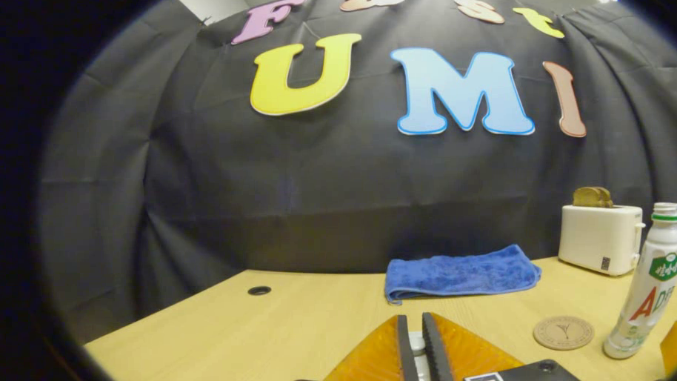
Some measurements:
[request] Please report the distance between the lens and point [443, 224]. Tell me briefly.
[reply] It's roughly 53.0cm from the lens.
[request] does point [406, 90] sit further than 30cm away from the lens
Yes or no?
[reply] Yes.
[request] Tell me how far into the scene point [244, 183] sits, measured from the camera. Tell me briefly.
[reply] I'd estimate 63.6cm.
